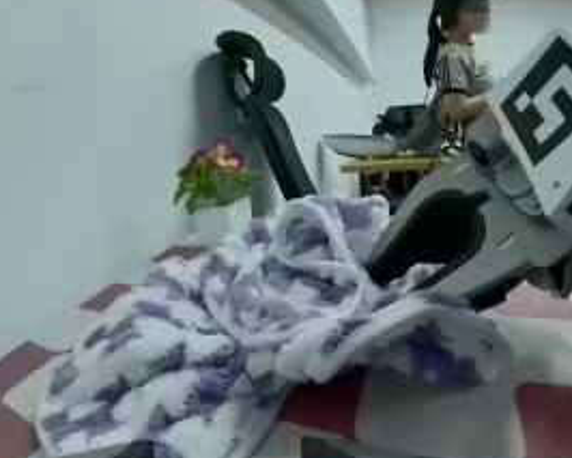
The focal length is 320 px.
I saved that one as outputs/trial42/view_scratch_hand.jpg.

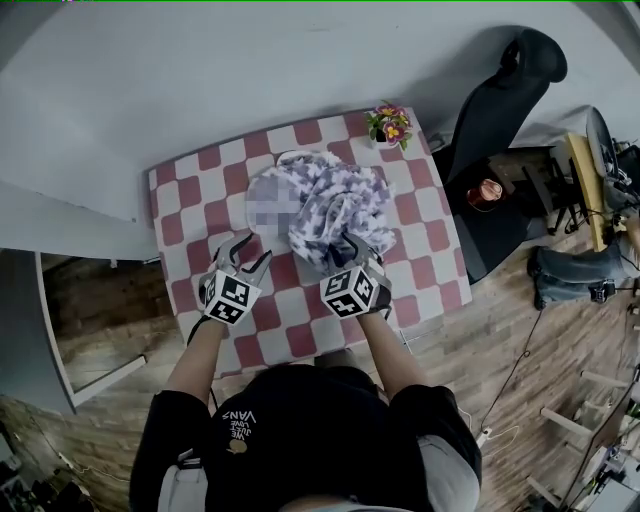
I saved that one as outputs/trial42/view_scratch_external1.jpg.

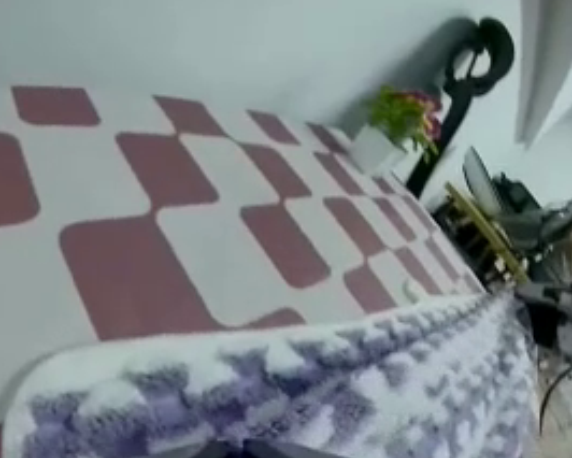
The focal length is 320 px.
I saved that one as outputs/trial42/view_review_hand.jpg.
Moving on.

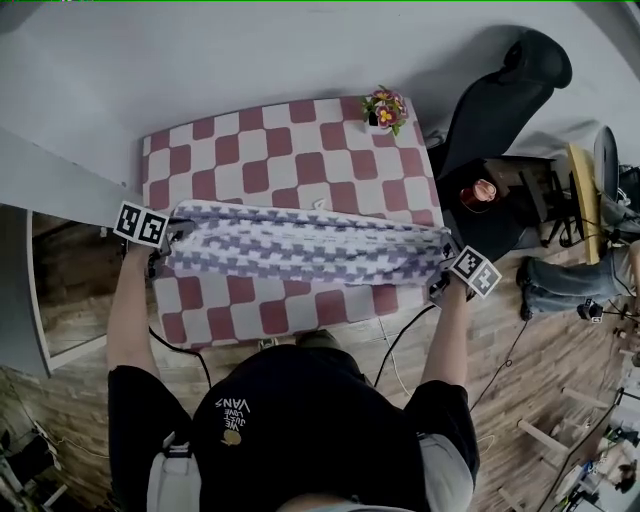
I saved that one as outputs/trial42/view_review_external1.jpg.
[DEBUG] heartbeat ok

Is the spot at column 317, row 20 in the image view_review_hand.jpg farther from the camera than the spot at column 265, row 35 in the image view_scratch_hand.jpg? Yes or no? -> no
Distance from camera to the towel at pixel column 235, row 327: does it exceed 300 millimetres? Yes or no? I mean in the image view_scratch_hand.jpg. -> no
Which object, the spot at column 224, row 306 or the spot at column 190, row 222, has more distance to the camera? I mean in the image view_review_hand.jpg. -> spot at column 190, row 222
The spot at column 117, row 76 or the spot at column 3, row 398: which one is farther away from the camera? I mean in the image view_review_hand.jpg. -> spot at column 117, row 76
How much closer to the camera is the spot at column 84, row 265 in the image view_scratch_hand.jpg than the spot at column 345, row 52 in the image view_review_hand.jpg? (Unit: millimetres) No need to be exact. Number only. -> 80
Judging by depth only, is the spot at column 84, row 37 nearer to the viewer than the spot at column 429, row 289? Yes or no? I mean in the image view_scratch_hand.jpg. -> no
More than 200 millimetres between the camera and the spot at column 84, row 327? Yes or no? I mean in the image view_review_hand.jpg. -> no
